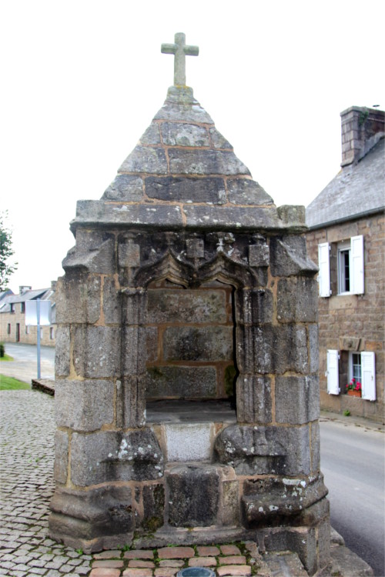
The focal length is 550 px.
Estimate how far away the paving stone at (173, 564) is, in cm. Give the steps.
Edges: (159, 563), (183, 563)
Real size ≈ 15.2 cm
Size in pixels = 183 − 159 = 24 px
Depth = focal length × real size ÷ size in pixels = 550 × 15.2 ÷ 24 = 348.3 cm
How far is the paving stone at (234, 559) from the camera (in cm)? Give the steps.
Edges: (219, 560), (246, 560)
Real size ≈ 16.7 cm
Size in pixels = 246 − 219 = 27 px
Depth = focal length × real size ÷ size in pixels = 550 × 16.7 ÷ 27 = 340.2 cm
